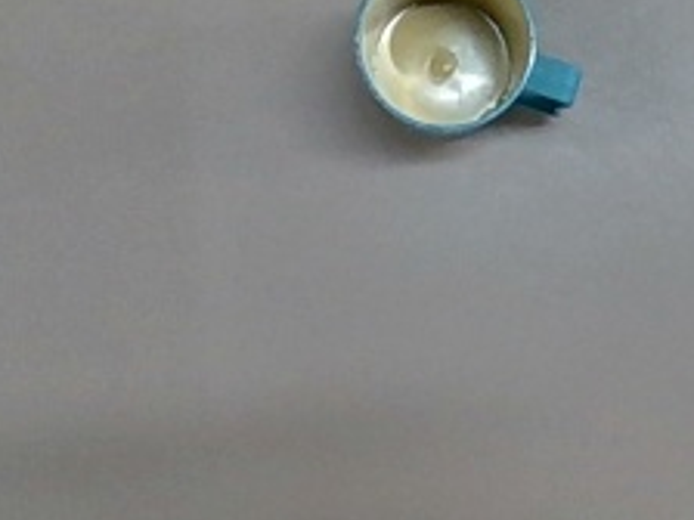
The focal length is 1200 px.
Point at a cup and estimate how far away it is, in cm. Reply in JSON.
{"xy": [450, 57], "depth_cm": 63.1}
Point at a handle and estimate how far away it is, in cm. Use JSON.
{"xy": [553, 85], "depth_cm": 60.7}
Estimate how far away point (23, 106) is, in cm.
62.9
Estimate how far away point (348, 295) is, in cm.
63.7
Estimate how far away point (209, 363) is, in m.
0.636
